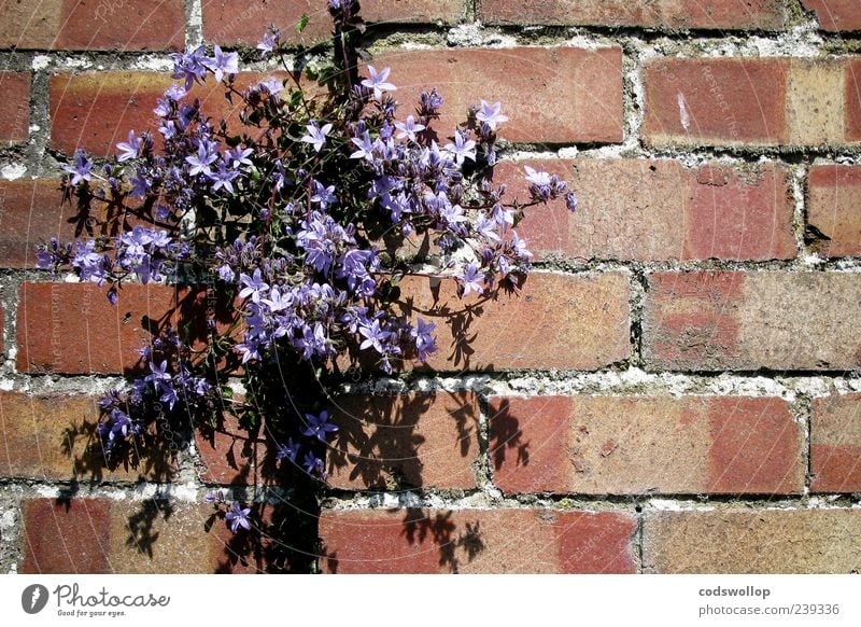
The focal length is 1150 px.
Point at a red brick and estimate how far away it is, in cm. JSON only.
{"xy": [477, 541], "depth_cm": 79.5}
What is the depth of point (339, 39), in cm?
79.5
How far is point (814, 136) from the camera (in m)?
0.802
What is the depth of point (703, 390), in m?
0.798
